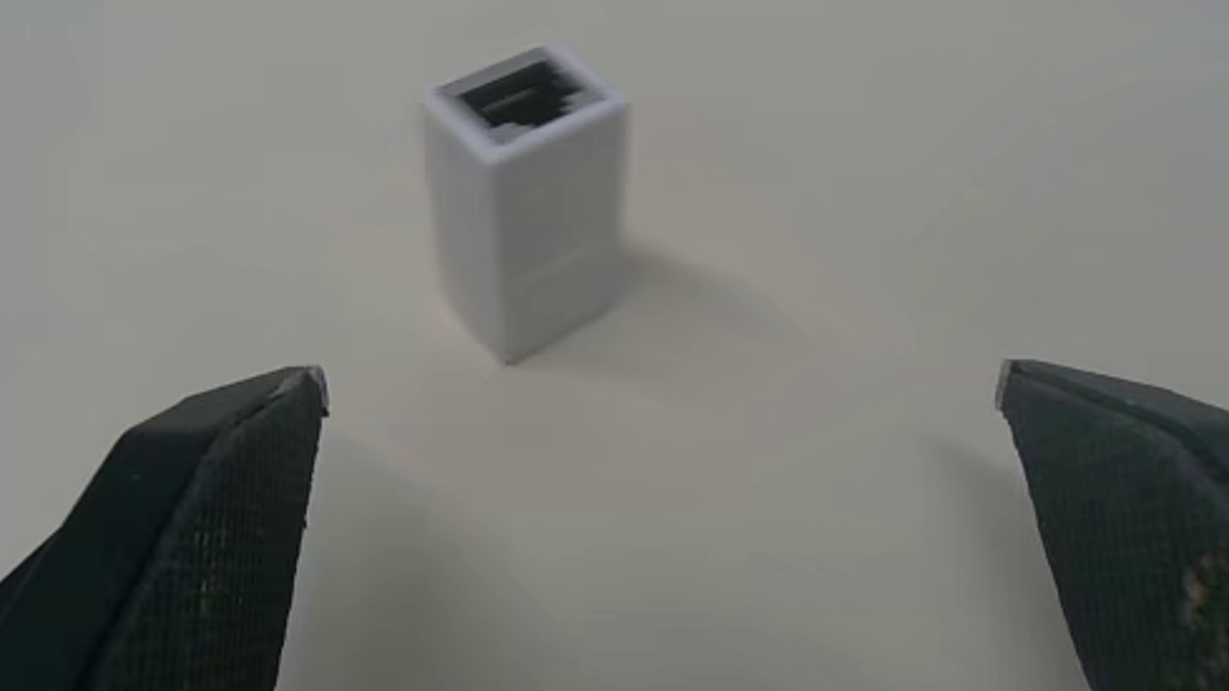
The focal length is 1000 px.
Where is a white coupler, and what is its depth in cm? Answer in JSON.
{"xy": [526, 204], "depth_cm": 11.3}
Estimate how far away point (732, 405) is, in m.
0.13
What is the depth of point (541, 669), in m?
0.10
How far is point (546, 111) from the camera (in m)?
0.12
